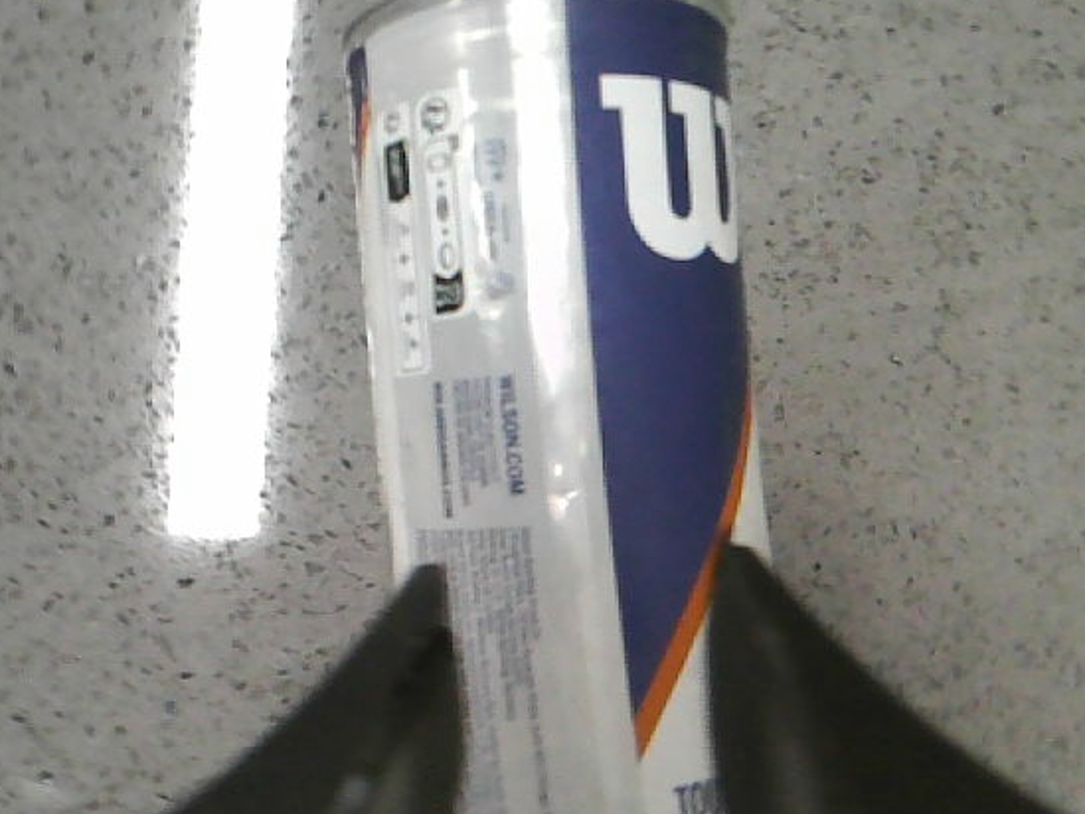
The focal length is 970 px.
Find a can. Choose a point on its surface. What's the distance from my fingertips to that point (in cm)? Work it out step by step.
Where the fingertips would meet: pixel (589, 627), depth ≈ 11.7 cm
Can: pixel (556, 319), depth ≈ 12.4 cm
Ahead = object depth − fingertip depth = 12.4 − 11.7 = 0.7 cm
Right of the fingertips ≈ -0.4 cm
Down from the fingertips ≈ -3.7 cm
Total distance = √(ahead² + right² + down²) = √(0.7² + (-0.4)² + (-3.7)²) = 3.8 cm
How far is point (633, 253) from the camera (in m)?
0.126
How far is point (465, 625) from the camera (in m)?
0.126
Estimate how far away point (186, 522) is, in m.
0.217
